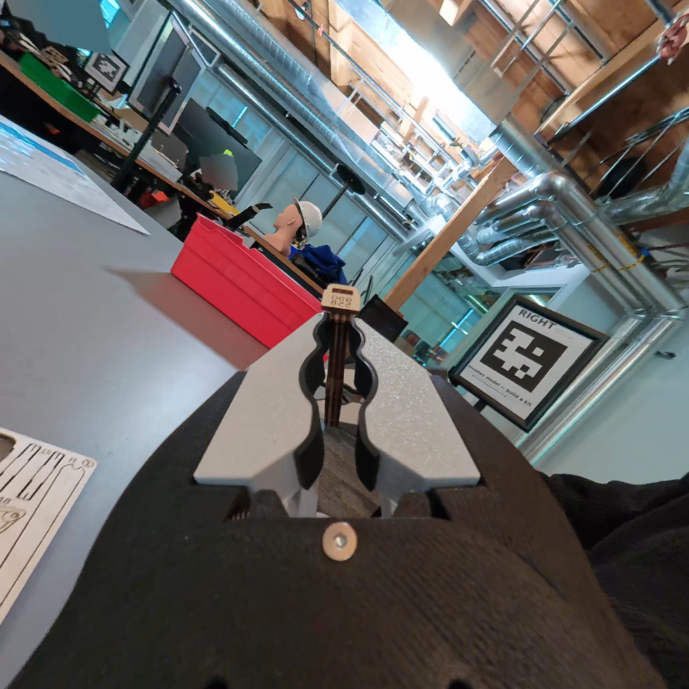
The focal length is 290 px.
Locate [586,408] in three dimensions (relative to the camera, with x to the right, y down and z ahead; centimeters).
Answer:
(204.0, 53.6, 243.2)

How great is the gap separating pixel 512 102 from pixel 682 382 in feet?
8.061

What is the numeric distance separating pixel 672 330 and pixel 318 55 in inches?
220.93

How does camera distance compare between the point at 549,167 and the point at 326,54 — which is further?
the point at 326,54

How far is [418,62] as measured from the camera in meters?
2.212

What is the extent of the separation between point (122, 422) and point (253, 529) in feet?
0.586

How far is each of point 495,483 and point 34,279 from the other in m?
0.340

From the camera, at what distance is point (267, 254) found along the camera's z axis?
1816 mm

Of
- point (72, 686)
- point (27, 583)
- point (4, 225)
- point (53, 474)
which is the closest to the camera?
point (72, 686)

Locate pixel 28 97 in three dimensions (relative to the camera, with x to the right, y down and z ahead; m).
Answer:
(-1.881, -1.471, 1.719)

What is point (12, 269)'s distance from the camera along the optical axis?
22.4 centimetres

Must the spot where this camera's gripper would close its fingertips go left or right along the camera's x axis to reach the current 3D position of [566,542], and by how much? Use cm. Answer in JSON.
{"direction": "right", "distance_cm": 4.1}

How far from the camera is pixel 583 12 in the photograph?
202.2 centimetres

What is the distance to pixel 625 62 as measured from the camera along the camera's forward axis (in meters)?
1.776

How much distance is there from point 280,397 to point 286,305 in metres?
0.392

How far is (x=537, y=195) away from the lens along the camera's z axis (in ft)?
7.438

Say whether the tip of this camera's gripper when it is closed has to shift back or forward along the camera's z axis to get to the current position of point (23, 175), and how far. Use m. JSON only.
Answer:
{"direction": "forward", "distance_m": 0.227}

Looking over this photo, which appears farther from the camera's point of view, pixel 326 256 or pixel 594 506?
pixel 326 256

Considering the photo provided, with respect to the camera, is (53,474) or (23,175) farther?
(23,175)

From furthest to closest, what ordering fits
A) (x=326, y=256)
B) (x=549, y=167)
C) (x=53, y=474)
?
(x=549, y=167) > (x=326, y=256) > (x=53, y=474)

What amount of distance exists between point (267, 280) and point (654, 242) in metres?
3.694

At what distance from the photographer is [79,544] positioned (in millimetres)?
120

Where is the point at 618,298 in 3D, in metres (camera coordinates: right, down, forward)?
(2.463, -0.411, 2.595)

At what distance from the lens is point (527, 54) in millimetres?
2478

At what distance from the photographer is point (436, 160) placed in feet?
13.927

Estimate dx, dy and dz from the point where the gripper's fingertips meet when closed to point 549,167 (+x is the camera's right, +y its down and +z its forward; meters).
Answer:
(1.666, -1.428, 2.196)

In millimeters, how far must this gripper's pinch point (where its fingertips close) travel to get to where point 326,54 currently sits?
5816
